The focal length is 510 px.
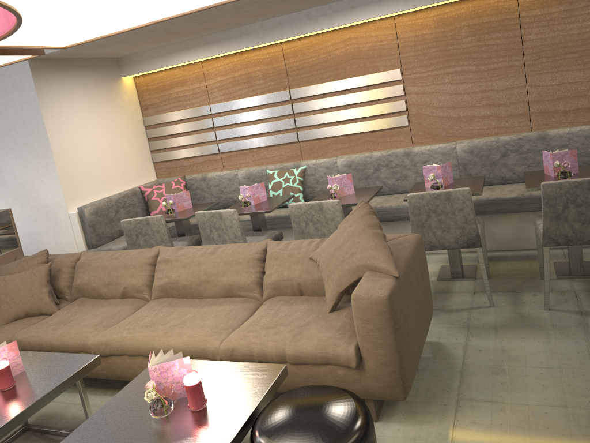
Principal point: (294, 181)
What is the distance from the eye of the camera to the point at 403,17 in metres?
4.33

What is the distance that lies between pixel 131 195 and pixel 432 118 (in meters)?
2.97

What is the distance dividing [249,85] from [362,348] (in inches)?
133

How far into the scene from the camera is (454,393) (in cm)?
237

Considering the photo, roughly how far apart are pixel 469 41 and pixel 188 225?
113 inches

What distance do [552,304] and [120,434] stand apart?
2.46m

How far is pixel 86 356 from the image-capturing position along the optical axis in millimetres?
2512

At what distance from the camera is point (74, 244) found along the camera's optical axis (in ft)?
15.1

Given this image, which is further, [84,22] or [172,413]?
[84,22]

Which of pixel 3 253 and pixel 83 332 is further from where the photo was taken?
pixel 3 253

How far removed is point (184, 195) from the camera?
4580 millimetres

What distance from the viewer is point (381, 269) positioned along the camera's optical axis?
7.50ft

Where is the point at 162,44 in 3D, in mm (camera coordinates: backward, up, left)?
(-4940, 1324, 1282)

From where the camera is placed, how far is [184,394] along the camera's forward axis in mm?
1982

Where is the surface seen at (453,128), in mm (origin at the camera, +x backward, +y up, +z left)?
(-4379, 455, -1365)

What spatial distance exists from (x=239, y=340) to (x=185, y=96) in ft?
11.3

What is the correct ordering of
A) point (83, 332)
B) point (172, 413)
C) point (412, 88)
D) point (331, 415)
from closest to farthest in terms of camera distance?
point (331, 415)
point (172, 413)
point (83, 332)
point (412, 88)

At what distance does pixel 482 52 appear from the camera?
164 inches

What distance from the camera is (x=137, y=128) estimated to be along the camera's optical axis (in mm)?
5496

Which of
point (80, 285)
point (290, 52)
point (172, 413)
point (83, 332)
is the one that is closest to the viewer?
point (172, 413)

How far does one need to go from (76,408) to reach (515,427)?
2.27 m

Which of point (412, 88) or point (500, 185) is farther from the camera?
point (412, 88)

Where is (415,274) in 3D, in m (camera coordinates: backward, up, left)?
(-2.50, -0.46, -0.59)
